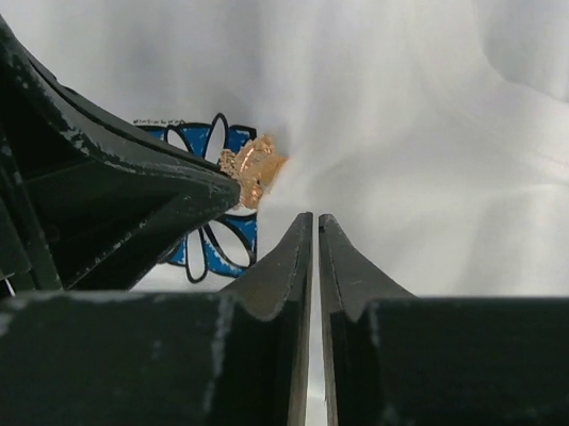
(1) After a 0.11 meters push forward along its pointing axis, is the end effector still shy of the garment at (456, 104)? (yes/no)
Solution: no
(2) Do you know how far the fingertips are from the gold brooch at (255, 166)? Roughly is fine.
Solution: roughly 5 centimeters
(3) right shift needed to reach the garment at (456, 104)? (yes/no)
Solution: yes
